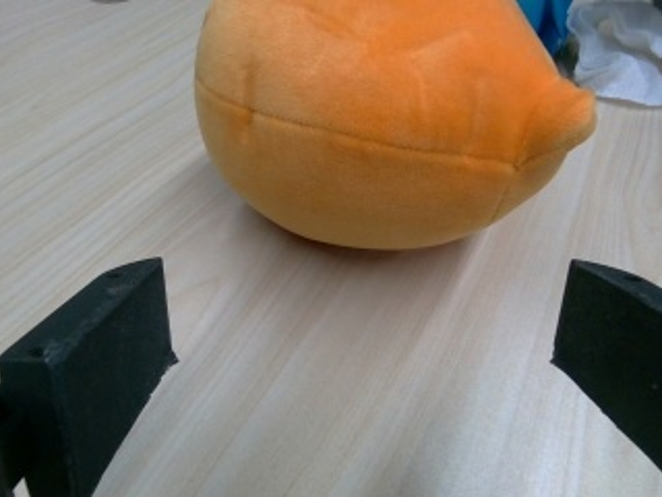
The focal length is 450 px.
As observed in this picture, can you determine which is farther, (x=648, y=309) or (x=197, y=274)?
(x=197, y=274)

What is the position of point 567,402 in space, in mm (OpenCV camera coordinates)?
(88, 58, 168)

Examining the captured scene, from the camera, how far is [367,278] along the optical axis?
20.3cm

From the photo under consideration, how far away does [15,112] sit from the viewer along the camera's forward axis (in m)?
0.280

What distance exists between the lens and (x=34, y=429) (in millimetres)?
62

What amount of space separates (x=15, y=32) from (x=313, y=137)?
0.348 m

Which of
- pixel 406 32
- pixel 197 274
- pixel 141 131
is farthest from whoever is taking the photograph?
pixel 141 131

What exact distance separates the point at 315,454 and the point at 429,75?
0.130 m

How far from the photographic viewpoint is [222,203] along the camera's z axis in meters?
0.231

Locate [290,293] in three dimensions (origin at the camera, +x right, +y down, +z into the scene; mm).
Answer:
(-18, 19, 197)

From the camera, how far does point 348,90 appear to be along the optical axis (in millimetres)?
136

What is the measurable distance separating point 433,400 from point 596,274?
101 mm

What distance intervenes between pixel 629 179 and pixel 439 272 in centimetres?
13.3

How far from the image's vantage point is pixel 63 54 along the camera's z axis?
32.8cm

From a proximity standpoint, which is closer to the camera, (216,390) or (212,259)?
(216,390)

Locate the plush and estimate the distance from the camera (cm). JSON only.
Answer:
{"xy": [381, 114], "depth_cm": 13.7}

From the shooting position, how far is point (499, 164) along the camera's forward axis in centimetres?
14.5

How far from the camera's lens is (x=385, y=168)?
14.4 cm
